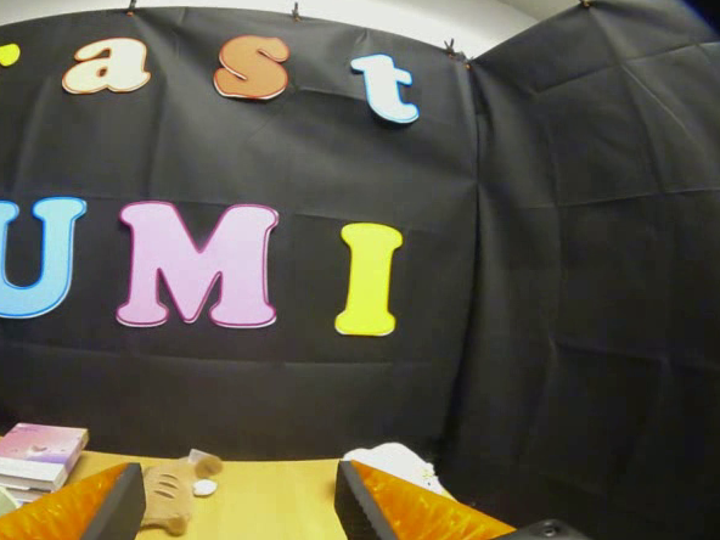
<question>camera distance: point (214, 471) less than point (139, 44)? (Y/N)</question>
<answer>Y</answer>
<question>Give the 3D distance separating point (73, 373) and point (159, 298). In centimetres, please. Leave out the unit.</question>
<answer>29.3</answer>
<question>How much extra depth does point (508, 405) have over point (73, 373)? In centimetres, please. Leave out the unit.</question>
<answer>24.2</answer>
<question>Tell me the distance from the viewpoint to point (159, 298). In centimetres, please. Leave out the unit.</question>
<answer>78.5</answer>
